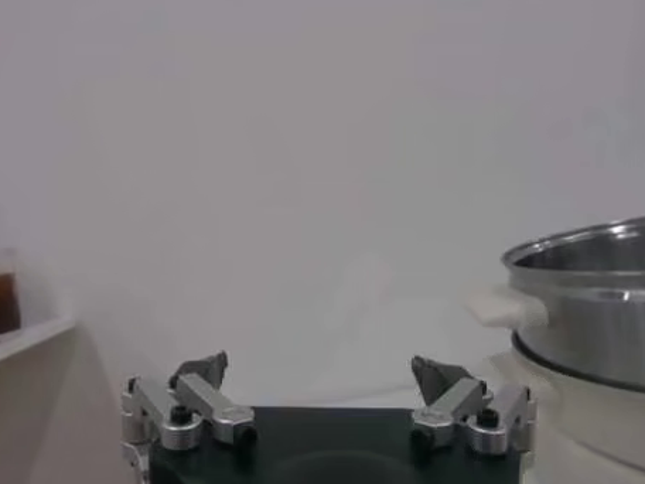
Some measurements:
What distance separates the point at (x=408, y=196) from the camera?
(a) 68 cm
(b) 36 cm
a
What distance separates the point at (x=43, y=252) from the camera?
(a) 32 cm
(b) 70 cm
b
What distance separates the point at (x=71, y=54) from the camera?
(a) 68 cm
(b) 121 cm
a
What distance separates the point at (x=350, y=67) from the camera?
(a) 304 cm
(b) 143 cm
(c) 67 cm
c
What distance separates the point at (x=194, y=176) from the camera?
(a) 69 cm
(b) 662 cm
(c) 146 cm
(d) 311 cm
a
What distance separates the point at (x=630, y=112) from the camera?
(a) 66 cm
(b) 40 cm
a
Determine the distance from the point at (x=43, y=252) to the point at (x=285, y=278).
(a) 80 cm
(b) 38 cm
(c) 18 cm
b
